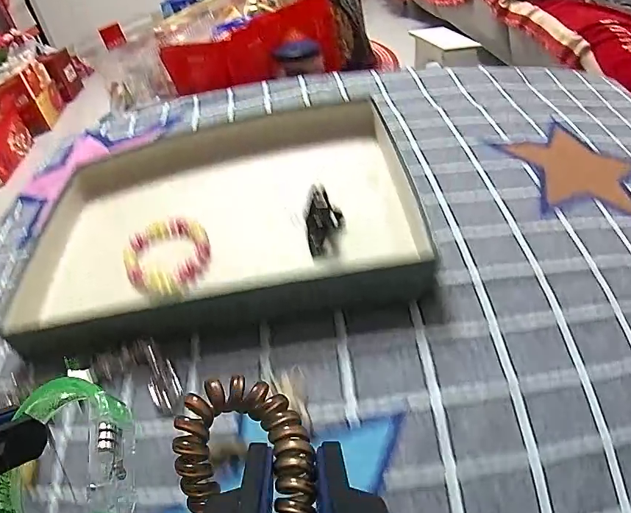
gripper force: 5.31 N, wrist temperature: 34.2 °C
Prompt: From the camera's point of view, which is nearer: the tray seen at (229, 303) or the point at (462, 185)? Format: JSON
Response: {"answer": "tray seen at (229, 303)"}

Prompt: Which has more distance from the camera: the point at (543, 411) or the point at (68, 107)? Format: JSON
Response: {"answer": "point at (68, 107)"}

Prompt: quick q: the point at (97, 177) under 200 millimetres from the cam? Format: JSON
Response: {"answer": false}

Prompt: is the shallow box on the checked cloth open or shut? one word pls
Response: open

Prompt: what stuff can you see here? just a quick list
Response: shallow box, beaded bracelet, small black object, coiled brown band, star shapes, checked cloth, red bags

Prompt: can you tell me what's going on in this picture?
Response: a gripper is holding a coiled brown band over a grey checked cloth with star shapes, near a shallow box with a beaded bracelet and a small black object in it.

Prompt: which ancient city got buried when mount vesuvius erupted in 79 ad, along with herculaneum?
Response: pompeii

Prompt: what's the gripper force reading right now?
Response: the gripper force is 5.31 N.

